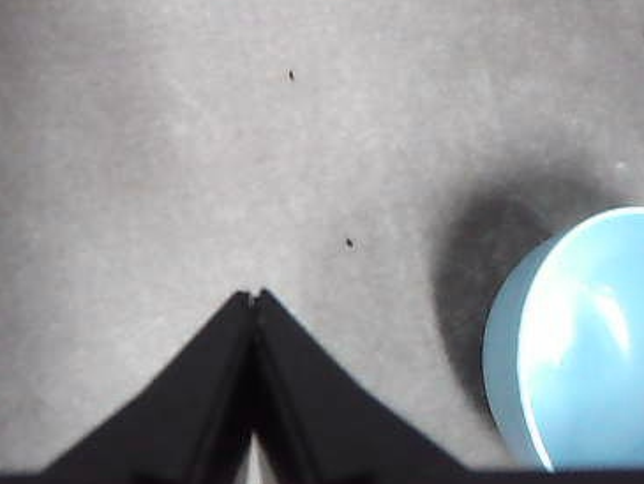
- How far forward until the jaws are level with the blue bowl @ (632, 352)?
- 0.179 meters
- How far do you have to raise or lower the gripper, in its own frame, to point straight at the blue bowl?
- 0.128 meters down
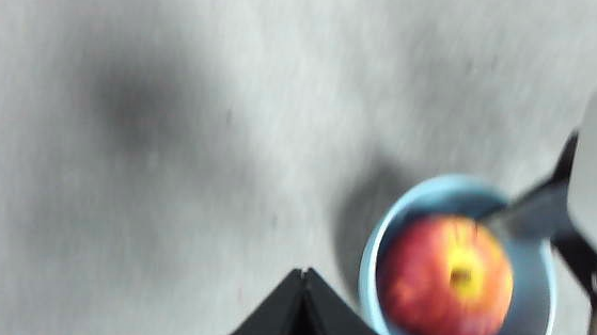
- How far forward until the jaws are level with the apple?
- 0.116 meters
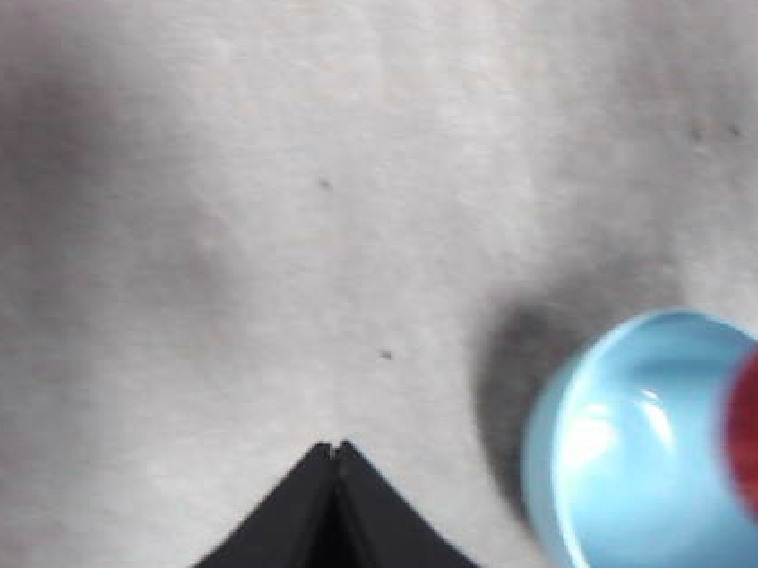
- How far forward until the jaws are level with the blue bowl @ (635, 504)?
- 0.174 meters
